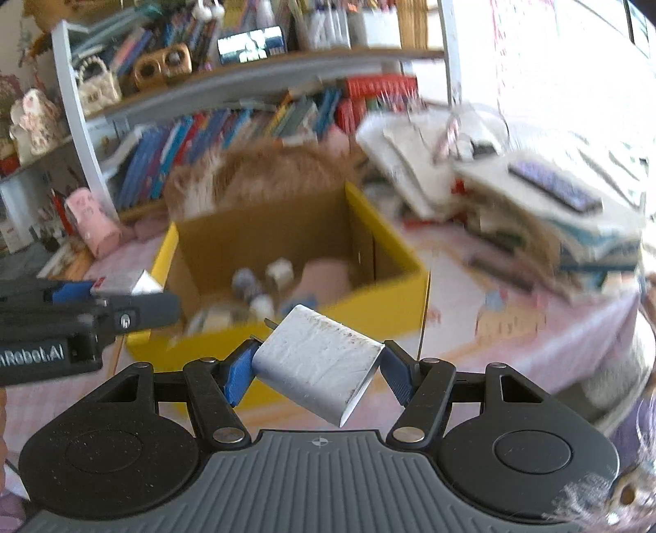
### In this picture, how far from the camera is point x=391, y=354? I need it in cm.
Approximately 11.2 cm.

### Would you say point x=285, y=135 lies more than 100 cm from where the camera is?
no

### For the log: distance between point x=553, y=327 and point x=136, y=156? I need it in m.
About 0.925 m apart.

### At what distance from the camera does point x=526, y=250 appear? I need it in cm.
It's roughly 39.3 cm from the lens.

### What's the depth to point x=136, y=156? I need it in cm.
66.0 cm from the camera.

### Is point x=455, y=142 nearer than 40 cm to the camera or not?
no

